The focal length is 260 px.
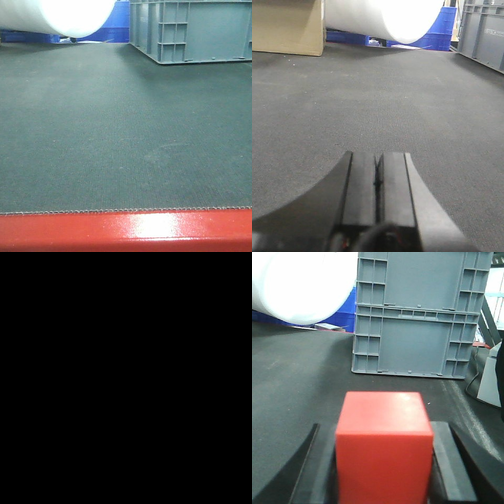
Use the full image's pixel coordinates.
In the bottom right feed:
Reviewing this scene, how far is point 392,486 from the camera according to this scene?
0.303ft

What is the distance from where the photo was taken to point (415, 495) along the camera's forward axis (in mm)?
95

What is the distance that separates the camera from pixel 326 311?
1383 mm

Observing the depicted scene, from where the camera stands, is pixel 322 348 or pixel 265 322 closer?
pixel 322 348

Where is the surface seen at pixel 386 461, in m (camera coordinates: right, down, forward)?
(0.003, 0.028, 0.088)

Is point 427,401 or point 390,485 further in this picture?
point 427,401

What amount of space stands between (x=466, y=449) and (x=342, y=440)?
43 mm

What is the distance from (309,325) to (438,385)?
3.347 ft

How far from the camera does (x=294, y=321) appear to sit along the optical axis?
1272 millimetres

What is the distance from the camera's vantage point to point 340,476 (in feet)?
0.311

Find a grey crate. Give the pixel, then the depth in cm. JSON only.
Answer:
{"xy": [417, 320], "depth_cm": 82.1}

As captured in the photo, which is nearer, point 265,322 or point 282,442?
point 282,442

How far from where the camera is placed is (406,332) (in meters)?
0.841

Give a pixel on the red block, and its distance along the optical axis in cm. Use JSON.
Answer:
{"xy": [384, 461], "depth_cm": 8.8}

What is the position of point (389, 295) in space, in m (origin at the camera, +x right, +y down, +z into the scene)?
(0.035, -0.255, 0.793)

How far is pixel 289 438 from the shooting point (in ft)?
1.744

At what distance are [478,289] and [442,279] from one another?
12.0 centimetres

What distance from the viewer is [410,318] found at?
818 mm
